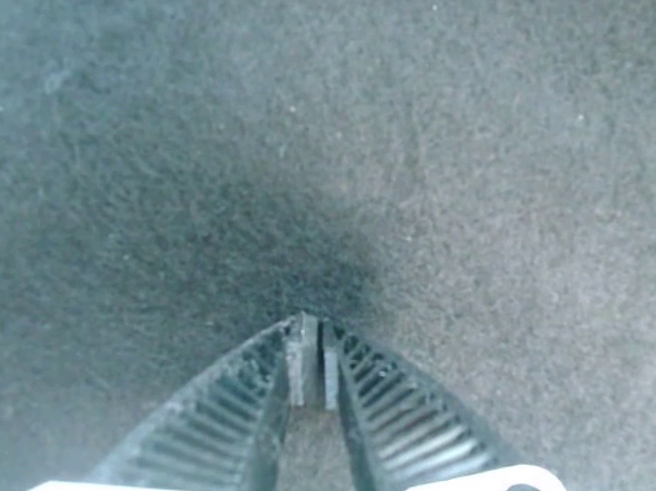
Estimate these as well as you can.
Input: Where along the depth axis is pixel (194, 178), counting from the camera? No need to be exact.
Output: 14 centimeters
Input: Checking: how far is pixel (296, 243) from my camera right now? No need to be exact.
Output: 14 centimeters
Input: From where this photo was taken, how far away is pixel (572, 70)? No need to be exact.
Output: 13 centimeters
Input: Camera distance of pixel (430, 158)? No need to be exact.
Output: 13 centimeters
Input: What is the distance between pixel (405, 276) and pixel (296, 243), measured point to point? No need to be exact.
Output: 3 centimeters
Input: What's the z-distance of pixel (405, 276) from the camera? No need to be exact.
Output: 14 centimeters
